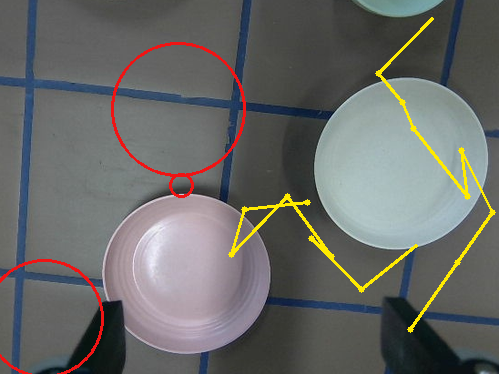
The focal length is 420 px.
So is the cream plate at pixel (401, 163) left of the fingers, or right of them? right
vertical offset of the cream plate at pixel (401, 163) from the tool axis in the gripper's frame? 0.010m up
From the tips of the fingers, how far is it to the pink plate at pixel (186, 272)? 0.386m
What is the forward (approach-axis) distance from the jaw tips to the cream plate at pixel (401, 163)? 0.354m
